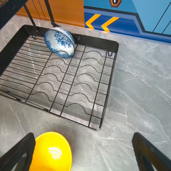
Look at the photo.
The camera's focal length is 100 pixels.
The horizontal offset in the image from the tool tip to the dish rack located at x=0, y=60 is 309 mm left.
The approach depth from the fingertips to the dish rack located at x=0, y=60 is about 293 mm.
